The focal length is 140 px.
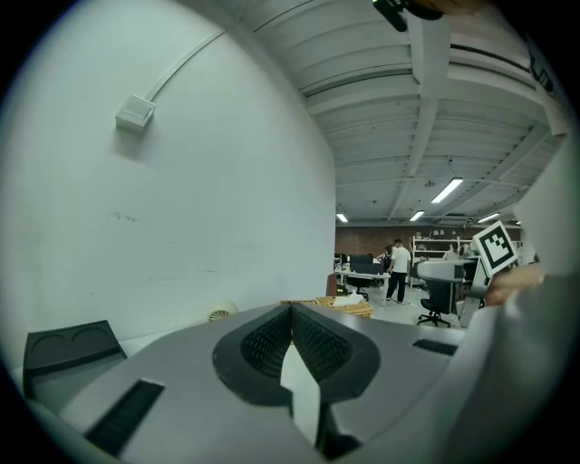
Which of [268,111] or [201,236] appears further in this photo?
[268,111]

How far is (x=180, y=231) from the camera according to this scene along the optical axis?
0.340m

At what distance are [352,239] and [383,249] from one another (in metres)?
1.324

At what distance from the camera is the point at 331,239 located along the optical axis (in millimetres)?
1710

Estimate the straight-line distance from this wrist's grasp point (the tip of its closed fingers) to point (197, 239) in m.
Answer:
0.407

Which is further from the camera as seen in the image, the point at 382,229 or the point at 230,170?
the point at 382,229

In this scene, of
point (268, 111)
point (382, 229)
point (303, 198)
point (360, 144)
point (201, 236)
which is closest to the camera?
point (201, 236)

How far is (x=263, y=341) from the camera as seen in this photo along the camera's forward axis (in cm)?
7.1

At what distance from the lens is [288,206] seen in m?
0.842

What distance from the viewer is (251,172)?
1.883ft

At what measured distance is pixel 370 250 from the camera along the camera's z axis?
492.0 cm

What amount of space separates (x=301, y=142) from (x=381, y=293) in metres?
4.847

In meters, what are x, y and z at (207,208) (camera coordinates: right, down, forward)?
(-0.274, -0.085, 0.412)

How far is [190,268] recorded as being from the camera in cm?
36.2

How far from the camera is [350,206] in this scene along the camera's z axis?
455.5cm

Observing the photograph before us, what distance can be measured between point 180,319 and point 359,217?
5934 millimetres

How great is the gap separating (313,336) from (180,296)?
439 millimetres

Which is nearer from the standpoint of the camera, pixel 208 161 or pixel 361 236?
pixel 208 161

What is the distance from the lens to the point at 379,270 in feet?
10.689

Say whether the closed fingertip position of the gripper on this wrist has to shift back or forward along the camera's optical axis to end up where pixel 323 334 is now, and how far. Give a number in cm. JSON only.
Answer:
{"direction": "back", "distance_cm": 4.0}

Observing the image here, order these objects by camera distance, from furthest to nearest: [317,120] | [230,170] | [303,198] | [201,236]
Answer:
[317,120] → [303,198] → [230,170] → [201,236]

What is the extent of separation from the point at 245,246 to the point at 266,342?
50.9 cm

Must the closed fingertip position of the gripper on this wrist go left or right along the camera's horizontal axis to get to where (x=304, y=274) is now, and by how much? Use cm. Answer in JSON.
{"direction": "right", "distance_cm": 10.4}

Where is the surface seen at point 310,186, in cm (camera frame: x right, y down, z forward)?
(18.2, -42.1, 114.7)

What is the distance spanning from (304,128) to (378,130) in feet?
4.189

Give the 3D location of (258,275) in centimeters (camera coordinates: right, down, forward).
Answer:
(-14.4, 19.1, 61.7)

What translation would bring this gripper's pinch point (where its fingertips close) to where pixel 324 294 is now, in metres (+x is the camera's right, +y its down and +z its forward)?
(0.409, 0.653, 1.402)
